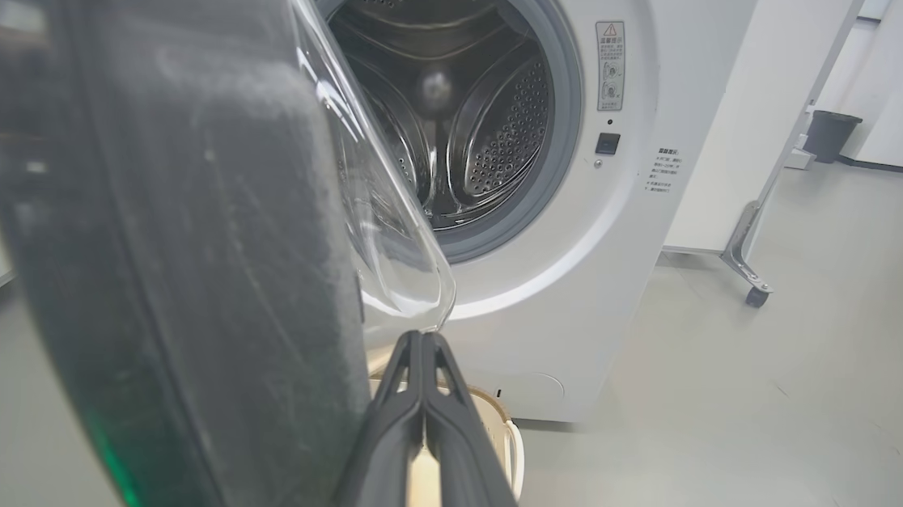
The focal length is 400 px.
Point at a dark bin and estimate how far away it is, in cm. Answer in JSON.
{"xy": [831, 135], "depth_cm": 227.7}
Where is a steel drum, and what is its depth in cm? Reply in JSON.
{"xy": [464, 110], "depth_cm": 66.6}
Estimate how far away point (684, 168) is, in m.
0.410
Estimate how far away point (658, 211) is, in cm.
43.8
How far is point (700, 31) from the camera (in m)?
0.340
